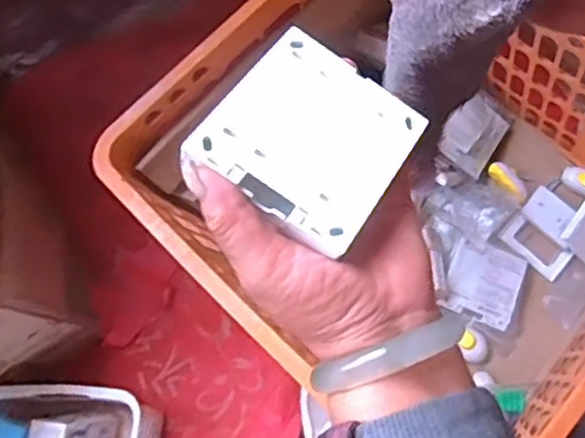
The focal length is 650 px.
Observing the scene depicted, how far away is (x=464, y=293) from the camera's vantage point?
758 millimetres

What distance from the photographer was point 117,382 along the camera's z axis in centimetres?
89.3

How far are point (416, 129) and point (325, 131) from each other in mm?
47

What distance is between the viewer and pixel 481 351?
75.1 centimetres

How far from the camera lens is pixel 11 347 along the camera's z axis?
0.805m

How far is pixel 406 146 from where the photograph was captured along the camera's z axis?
32.3 centimetres

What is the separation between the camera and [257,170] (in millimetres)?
305

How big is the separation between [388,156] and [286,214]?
58mm

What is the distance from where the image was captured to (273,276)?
0.977 feet

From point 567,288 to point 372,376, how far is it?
0.536 meters

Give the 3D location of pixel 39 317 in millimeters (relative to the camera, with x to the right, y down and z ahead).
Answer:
(-247, 92, 789)

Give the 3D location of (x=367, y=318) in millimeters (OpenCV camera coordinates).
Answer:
(36, 43, 303)

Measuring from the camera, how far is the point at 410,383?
0.301 m

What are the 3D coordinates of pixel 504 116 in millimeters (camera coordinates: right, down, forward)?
(277, -132, 807)

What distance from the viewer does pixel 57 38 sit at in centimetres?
104.6
